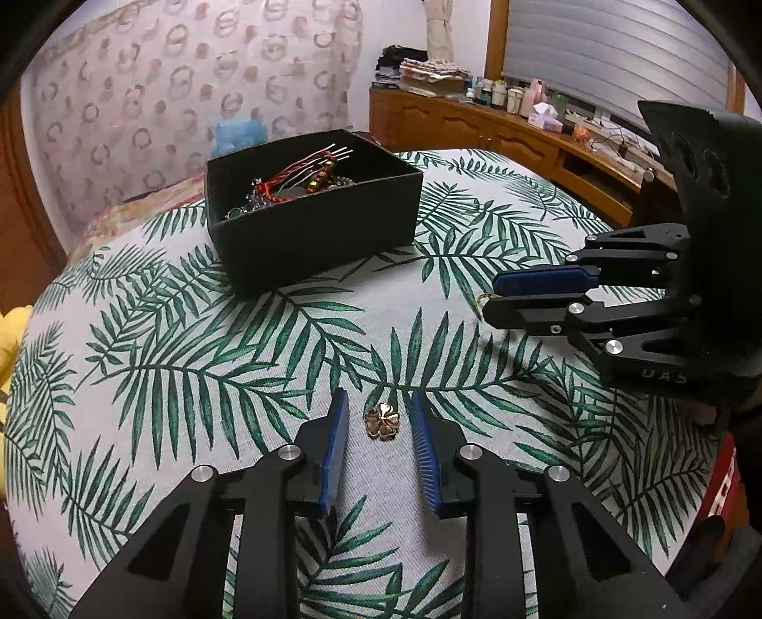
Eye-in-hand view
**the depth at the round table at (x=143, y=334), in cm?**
14.5 cm.

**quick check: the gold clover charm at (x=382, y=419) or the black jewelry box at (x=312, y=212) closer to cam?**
The gold clover charm.

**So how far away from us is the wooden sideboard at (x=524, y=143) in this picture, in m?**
0.992 m.

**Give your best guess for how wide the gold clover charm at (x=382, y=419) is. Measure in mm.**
15 mm.

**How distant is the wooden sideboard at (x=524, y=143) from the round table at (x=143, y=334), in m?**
1.405 m.

